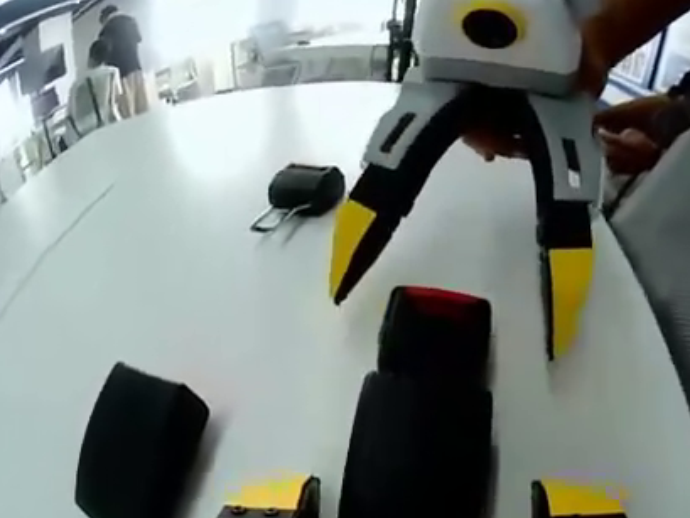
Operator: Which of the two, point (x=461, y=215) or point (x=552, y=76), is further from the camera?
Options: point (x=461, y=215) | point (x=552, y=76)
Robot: point (x=461, y=215)
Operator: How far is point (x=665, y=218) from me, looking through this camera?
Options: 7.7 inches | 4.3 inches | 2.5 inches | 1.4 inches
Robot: 7.7 inches
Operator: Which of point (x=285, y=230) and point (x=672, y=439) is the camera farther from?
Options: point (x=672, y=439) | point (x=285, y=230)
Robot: point (x=285, y=230)
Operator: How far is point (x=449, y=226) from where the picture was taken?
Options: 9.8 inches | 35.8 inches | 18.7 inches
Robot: 9.8 inches
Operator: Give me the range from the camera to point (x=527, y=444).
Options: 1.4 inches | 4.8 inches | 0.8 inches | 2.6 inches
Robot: 4.8 inches
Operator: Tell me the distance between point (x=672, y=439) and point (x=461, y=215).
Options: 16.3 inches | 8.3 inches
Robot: 8.3 inches
